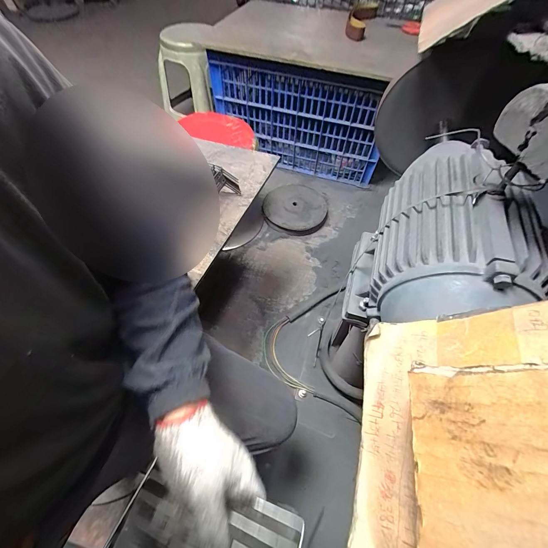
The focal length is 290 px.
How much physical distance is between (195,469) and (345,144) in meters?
1.415

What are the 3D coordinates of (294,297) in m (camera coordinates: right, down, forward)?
(0.078, 0.091, 1.087)

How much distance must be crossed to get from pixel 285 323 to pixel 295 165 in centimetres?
91.8

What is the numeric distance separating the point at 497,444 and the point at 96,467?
0.467 metres

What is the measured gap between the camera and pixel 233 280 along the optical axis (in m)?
1.104

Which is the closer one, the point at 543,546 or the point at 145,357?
the point at 543,546

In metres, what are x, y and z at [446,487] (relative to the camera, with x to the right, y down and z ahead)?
(0.075, 0.093, 0.125)

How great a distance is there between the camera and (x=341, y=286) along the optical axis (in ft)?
3.659

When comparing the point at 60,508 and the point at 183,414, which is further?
the point at 60,508

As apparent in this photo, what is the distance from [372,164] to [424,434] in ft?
4.816

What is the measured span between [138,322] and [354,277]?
1.198ft

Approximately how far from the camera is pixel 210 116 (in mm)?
1117

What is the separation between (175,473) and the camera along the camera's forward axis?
0.906ft

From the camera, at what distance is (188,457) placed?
0.928 feet

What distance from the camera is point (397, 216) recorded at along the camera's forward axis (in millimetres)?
410

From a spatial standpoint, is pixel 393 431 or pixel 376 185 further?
pixel 376 185

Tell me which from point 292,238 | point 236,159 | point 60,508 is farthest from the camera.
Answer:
point 292,238

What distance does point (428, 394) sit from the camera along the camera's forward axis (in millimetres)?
148

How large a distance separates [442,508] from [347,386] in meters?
0.769

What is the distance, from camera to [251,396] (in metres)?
0.505

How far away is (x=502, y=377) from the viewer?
0.126 m

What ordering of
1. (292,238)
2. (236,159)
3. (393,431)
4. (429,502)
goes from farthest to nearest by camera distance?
(292,238) > (236,159) > (393,431) > (429,502)

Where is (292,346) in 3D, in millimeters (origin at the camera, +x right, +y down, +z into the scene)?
(62, 247, 982)
